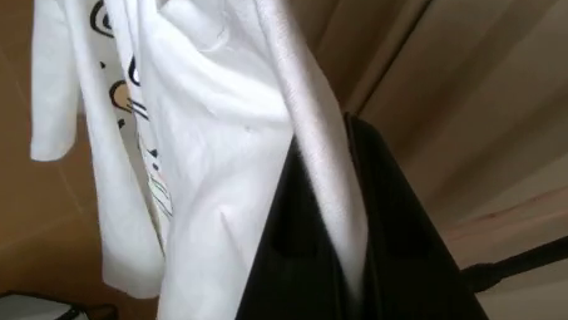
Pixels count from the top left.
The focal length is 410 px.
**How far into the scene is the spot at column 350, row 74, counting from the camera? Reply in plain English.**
Around 1.140 metres.

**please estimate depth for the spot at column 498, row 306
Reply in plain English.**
Close to 1.195 metres.

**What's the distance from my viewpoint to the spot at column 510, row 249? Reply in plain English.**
The camera is 0.959 metres from the spot at column 510, row 249.

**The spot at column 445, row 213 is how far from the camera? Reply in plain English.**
I'd estimate 1.155 metres.

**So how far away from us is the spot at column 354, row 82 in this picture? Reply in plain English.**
It's roughly 1.144 metres from the lens.

